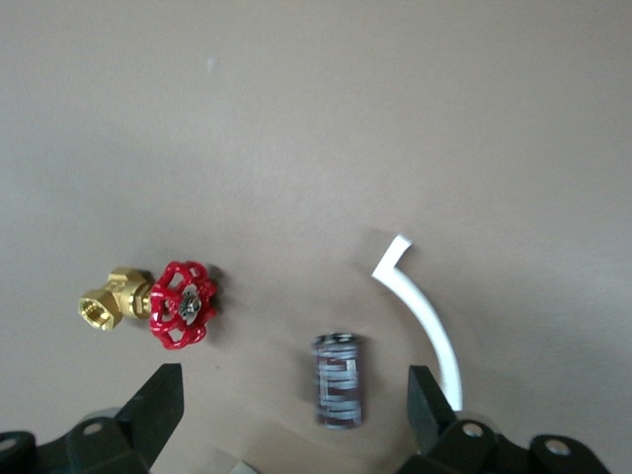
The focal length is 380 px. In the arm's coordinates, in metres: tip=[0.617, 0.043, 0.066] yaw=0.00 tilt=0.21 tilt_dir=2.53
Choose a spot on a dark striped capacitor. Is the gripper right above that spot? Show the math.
Dark striped capacitor: at (338, 379)
Spot straight below the gripper: (317, 354)
Error right in the picture ≈ 0.012 m
Error up in the picture ≈ -0.012 m
Picture right, in the arm's axes = (cos(yaw), sin(yaw)) = (cos(0.00), sin(0.00)) = (1.000, 0.000)
Picture up, in the arm's axes = (-sin(yaw), cos(yaw)) = (0.000, 1.000)
Move = error right × picture right + error up × picture up = 0.012 × (1.000, 0.000) + (-0.012) × (0.000, 1.000) = (0.012, -0.012) m
New position = tip + move = (0.617, 0.043) + (0.012, -0.012) = (0.629, 0.031) m
Distance to move = √(0.012² + (-0.012)²) = 0.017 m
Lined up (within 0.02 m)? 0.017 < 0.02, so yes
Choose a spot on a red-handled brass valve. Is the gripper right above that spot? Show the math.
Red-handled brass valve: at (163, 305)
Spot straight below the gripper: (317, 354)
Error right in the picture ≈ -0.079 m
Error up in the picture ≈ 0.030 m
Picture right, in the arm's axes = (cos(yaw), sin(yaw)) = (cos(0.00), sin(0.00)) = (1.000, 0.000)
Picture up, in the arm's axes = (-sin(yaw), cos(yaw)) = (0.000, 1.000)
Move = error right × picture right + error up × picture up = -0.079 × (1.000, 0.000) + 0.030 × (0.000, 1.000) = (-0.079, 0.030) m
New position = tip + move = (0.617, 0.043) + (-0.079, 0.030) = (0.538, 0.073) m
Distance to move = √((-0.079)² + 0.030²) = 0.085 m
Lined up (within 0.02 m)? 0.085 ≥ 0.02, so no
